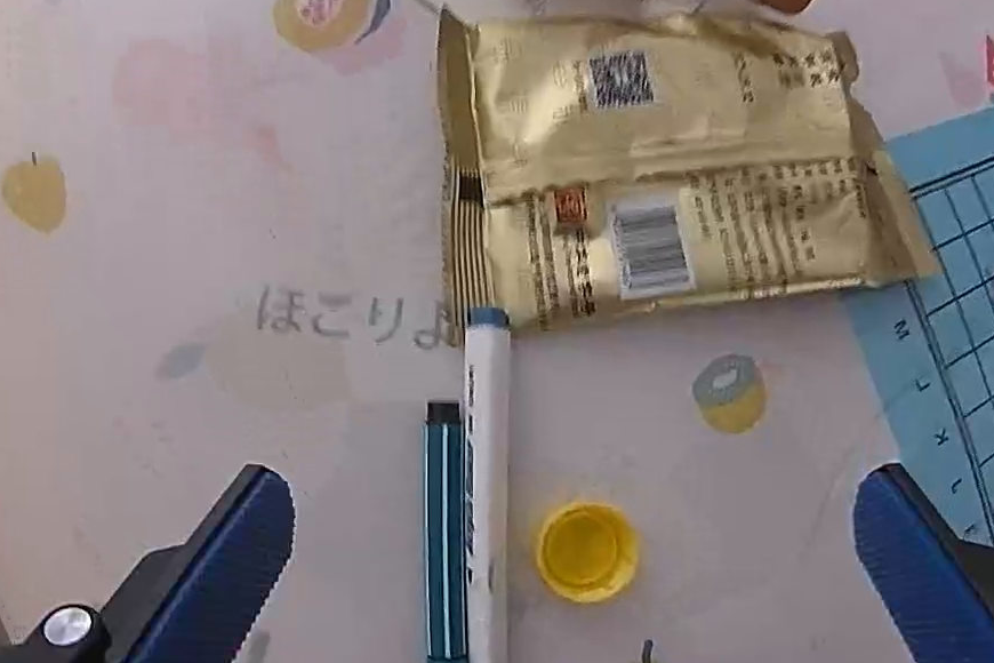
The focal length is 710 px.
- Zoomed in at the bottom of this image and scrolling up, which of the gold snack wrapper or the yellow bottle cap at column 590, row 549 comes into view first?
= the yellow bottle cap
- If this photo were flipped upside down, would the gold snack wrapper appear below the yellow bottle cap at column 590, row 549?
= yes
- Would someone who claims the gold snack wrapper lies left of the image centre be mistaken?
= yes
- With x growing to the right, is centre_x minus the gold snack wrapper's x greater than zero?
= no
